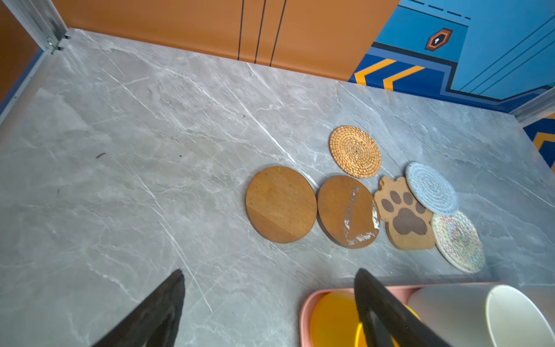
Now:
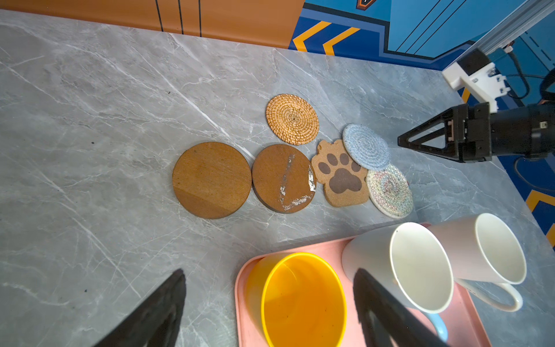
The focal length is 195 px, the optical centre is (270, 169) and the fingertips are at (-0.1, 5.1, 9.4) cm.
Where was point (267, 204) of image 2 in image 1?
[331, 235]
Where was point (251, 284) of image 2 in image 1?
[316, 319]
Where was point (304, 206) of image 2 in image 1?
[368, 244]
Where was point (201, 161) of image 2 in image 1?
[272, 184]
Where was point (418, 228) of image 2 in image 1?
[519, 297]
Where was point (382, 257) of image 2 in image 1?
[474, 322]
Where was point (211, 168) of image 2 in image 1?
[280, 192]
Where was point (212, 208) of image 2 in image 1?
[280, 232]
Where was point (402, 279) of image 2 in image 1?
out of view
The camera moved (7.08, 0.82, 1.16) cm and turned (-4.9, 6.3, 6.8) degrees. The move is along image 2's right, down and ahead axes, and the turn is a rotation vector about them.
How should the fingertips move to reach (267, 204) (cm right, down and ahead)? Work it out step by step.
In image 1: (331, 235)
Lens distortion: small
Without the rotation = (331, 235) rotated by (4.9, -6.3, -6.8) degrees = (313, 209)
Parallax in x = 313 − 267 = 46 px
Pixels from centre = 313 − 270 = 43 px
Depth = (focal length × move right − pixels from centre × move ahead) / parallax = (195 × 7.08 − 43 × 1.16) / 46 = (1380.6 − 49.88) / 46 = 1330.72 / 46 = 28.9 cm
Right of the camera ≈ -0.5 cm
Down from the camera ≈ 4.8 cm
Offset = (right, down, depth) − fingertips = (-0.5, 4.8, 28.9) − (-0.1, 5.1, 9.4) = (-0.4, -0.3, 19.5) cm
Between the fingers? no
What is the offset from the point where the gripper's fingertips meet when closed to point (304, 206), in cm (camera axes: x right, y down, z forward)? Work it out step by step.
In image 1: (368, 244)
Lens distortion: small
Without the rotation = (368, 244) rotated by (4.9, -6.3, -6.8) degrees = (347, 212)
Parallax in x = 347 − 304 = 43 px
Pixels from centre = 347 − 270 = 77 px
Depth = (focal length × move right − pixels from centre × move ahead) / parallax = (195 × 7.08 − 77 × 1.16) / 43 = (1380.6 − 89.32) / 43 = 1291.28 / 43 = 30.0 cm
Right of the camera ≈ 5.3 cm
Down from the camera ≈ 5.3 cm
Offset = (right, down, depth) − fingertips = (5.3, 5.3, 30.0) − (-0.1, 5.1, 9.4) = (5.4, 0.2, 20.6) cm
Between the fingers? no
